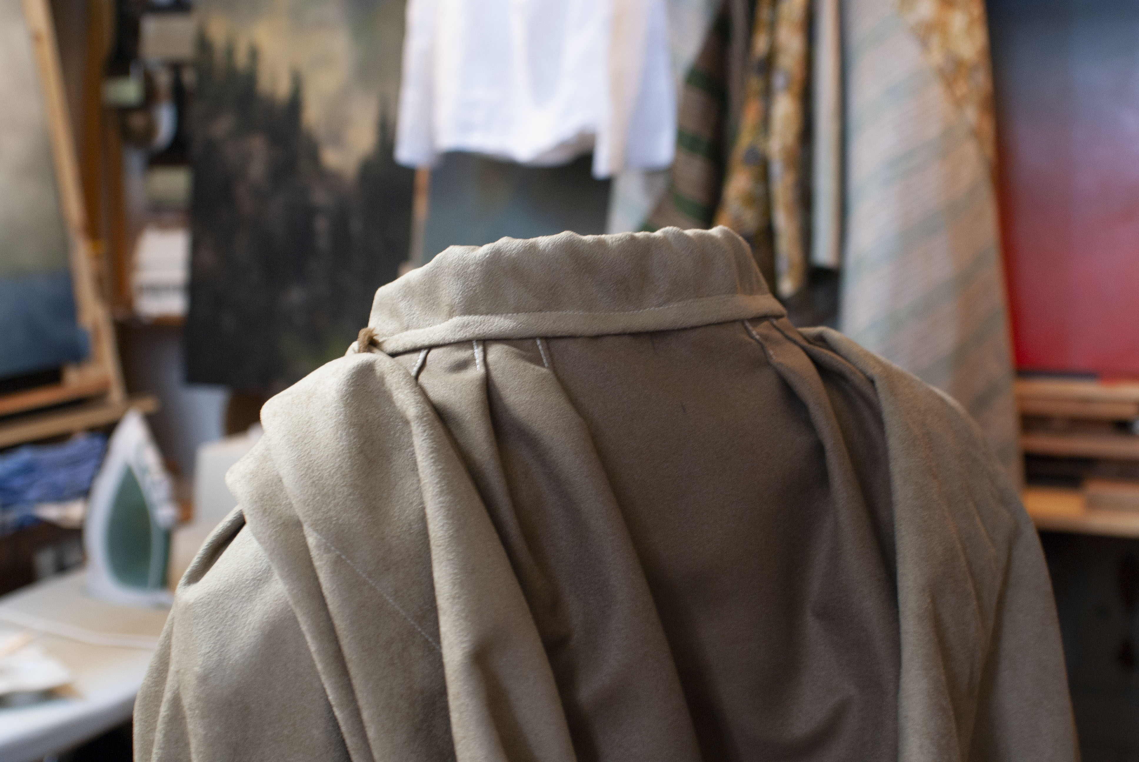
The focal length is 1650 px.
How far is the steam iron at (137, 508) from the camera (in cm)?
242.0
